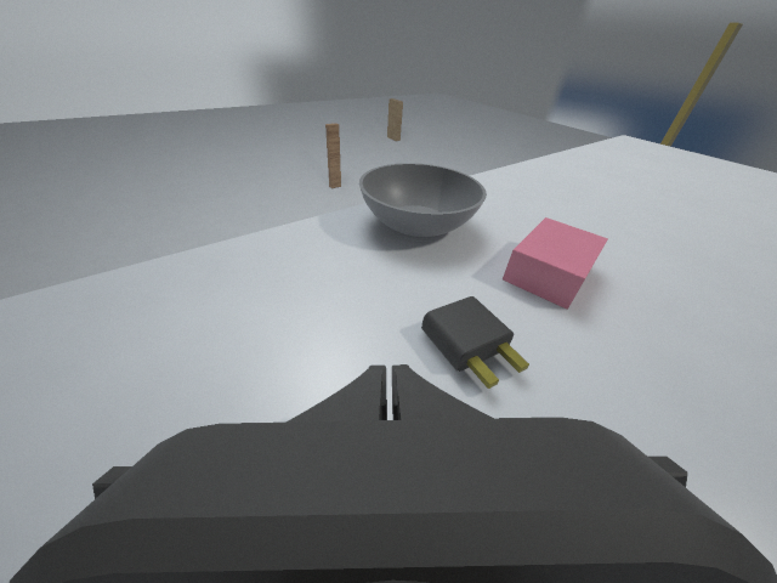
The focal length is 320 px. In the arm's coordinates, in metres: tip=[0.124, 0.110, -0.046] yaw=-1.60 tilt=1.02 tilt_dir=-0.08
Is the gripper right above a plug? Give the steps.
Plug: at (471, 338)
Going straight down, the gripper lands at: (385, 424)
Error right in the image ≈ 0.047 m
Error up in the image ≈ 0.040 m
Image right, in the arm's axes = (cos(yaw), sin(yaw)) = (cos(-1.60), sin(-1.60)) = (-0.029, -1.000)
Image up, in the arm's axes = (-sin(yaw), cos(yaw)) = (1.000, -0.029)
Move = error right * image right + error up * image up = 0.047 * (-0.029, -1.000) + 0.040 * (1.000, -0.029) = (0.039, -0.048) m
New position = tip + move = (0.124, 0.110) + (0.039, -0.048) = (0.163, 0.062) m
Length of the move = sqrt(0.039^2 + (-0.048)^2) = 0.062 m
Lined up (within 0.02 m)? 0.062 >= 0.02, so no
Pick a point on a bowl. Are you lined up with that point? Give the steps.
Bowl: at (421, 196)
Going straight down, the gripper lands at: (385, 424)
Error right in the image ≈ 0.040 m
Error up in the image ≈ 0.238 m
Image right, in the arm's axes = (cos(yaw), sin(yaw)) = (cos(-1.60), sin(-1.60)) = (-0.029, -1.000)
Image up, in the arm's axes = (-sin(yaw), cos(yaw)) = (1.000, -0.029)
Move = error right * image right + error up * image up = 0.040 * (-0.029, -1.000) + 0.238 * (1.000, -0.029) = (0.237, -0.047) m
New position = tip + move = (0.124, 0.110) + (0.237, -0.047) = (0.361, 0.063) m
Length of the move = sqrt(0.237^2 + (-0.047)^2) = 0.242 m
Lined up (within 0.02 m)? 0.242 >= 0.02, so no
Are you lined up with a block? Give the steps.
Block: at (554, 261)
Going straight down, the gripper lands at: (385, 424)
Error right in the image ≈ 0.115 m
Error up in the image ≈ 0.102 m
Image right, in the arm's axes = (cos(yaw), sin(yaw)) = (cos(-1.60), sin(-1.60)) = (-0.029, -1.000)
Image up, in the arm's axes = (-sin(yaw), cos(yaw)) = (1.000, -0.029)
Move = error right * image right + error up * image up = 0.115 * (-0.029, -1.000) + 0.102 * (1.000, -0.029) = (0.099, -0.118) m
New position = tip + move = (0.124, 0.110) + (0.099, -0.118) = (0.223, -0.008) m
Length of the move = sqrt(0.099^2 + (-0.118)^2) = 0.154 m
Lined up (within 0.02 m)? 0.154 >= 0.02, so no
